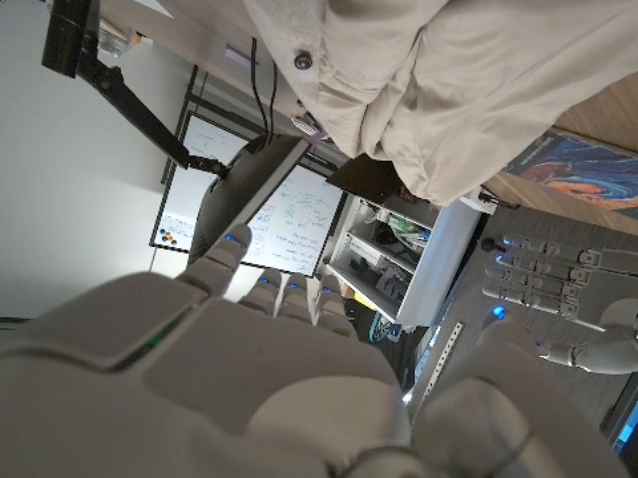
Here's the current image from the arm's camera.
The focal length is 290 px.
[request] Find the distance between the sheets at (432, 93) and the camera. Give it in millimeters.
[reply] 229 millimeters
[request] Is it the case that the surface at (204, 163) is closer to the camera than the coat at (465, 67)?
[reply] No
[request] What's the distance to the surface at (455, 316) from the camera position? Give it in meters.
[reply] 1.943 meters
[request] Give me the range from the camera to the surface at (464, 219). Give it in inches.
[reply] 73.2 inches
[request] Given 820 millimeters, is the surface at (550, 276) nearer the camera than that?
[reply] Yes
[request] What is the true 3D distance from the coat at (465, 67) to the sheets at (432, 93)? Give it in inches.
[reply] 1.8 inches
